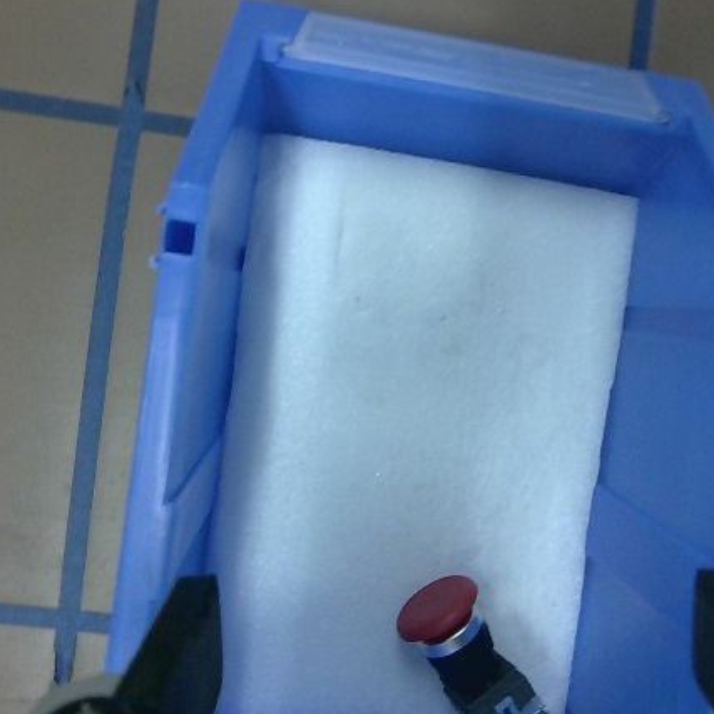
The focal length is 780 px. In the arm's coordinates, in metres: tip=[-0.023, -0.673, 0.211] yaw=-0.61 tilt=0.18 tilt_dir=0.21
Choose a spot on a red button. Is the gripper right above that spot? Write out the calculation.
Red button: at (437, 612)
Spot straight below the gripper: (372, 453)
Gap right in the image: about 0.023 m
Gap up in the image: about -0.061 m
Image right, in the arm's axes = (cos(yaw), sin(yaw)) = (cos(-0.61), sin(-0.61)) = (0.820, -0.573)
Image up, in the arm's axes = (-sin(yaw), cos(yaw)) = (0.573, 0.820)
Move = gap right * image right + gap up * image up = 0.023 * (0.820, -0.573) + (-0.061) * (0.573, 0.820) = (-0.016, -0.063) m
New position = tip + move = (-0.023, -0.673) + (-0.016, -0.063) = (-0.039, -0.736) m
Length of the move = sqrt((-0.016)^2 + (-0.063)^2) = 0.065 m
Lined up (within 0.02 m)? 0.065 >= 0.02, so no
